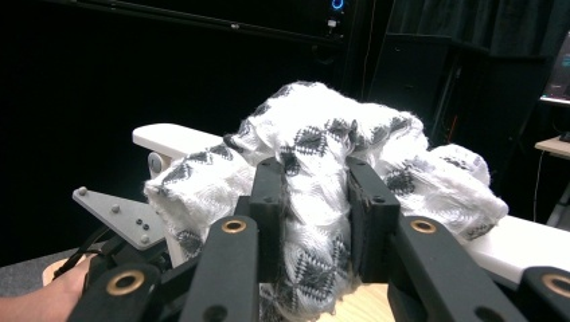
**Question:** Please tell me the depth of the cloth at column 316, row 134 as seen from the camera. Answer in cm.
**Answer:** 9.7

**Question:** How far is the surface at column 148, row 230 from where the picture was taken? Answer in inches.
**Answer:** 9.1

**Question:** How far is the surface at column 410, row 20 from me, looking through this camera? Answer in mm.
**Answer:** 2389

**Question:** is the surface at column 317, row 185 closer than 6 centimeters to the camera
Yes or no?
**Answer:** No

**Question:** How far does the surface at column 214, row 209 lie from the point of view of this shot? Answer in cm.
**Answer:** 9.8

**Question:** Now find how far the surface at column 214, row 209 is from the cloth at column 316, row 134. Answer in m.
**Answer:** 0.042

